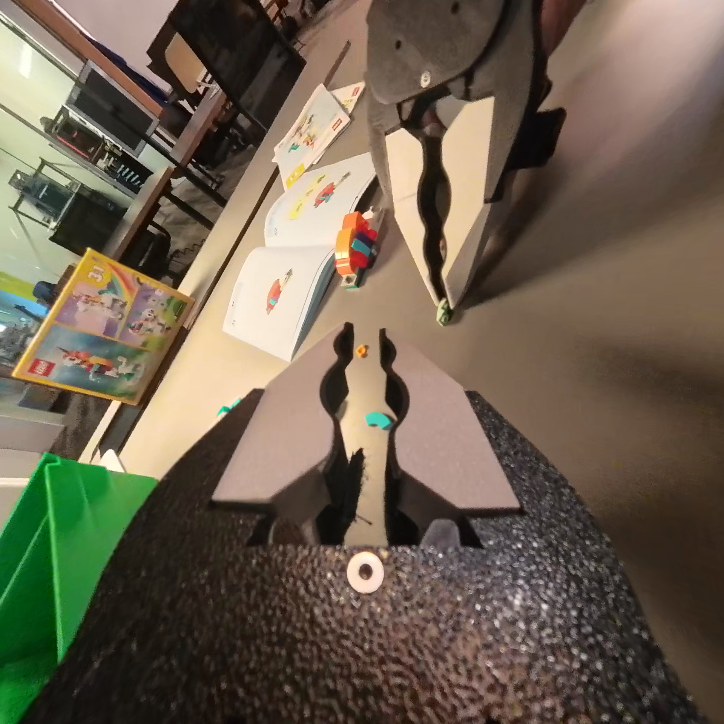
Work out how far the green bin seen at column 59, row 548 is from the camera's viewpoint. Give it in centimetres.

18.2 cm

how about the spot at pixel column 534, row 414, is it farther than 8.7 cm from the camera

Yes

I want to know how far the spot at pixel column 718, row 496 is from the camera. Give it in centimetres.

10.6 cm

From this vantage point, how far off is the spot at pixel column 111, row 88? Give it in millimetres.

1459 mm

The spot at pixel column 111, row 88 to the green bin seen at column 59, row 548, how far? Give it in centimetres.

217.2 cm

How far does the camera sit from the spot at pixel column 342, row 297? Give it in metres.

0.274 m

